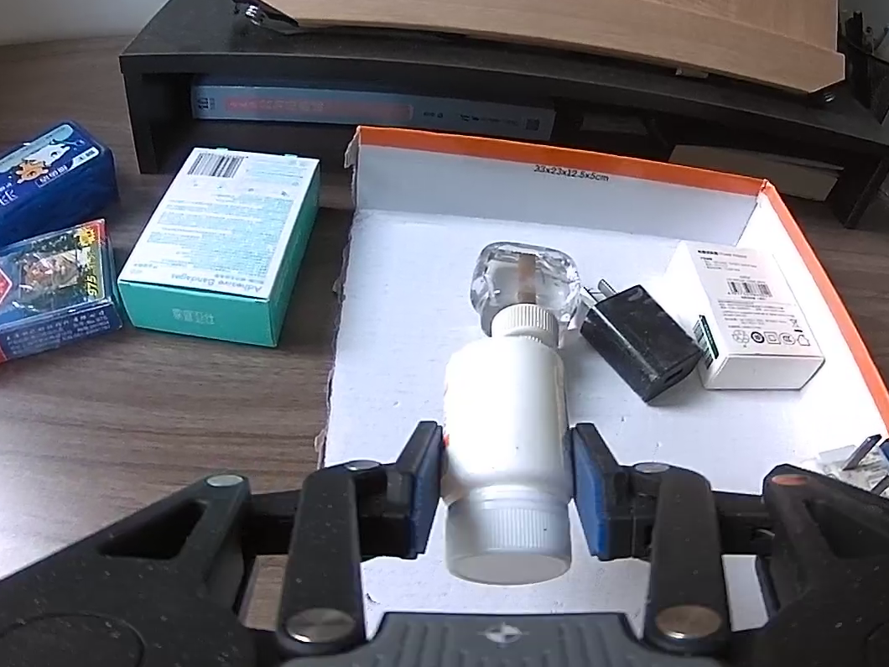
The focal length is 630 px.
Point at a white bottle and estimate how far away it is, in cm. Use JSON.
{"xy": [507, 477], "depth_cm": 12.8}
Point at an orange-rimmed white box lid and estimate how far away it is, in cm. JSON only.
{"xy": [433, 197], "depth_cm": 31.3}
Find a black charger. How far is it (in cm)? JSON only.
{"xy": [628, 325], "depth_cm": 26.1}
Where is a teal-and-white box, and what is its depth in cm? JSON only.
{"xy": [214, 265], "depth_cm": 23.3}
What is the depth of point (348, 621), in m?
0.062
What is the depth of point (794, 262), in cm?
29.6
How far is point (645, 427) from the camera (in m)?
0.252
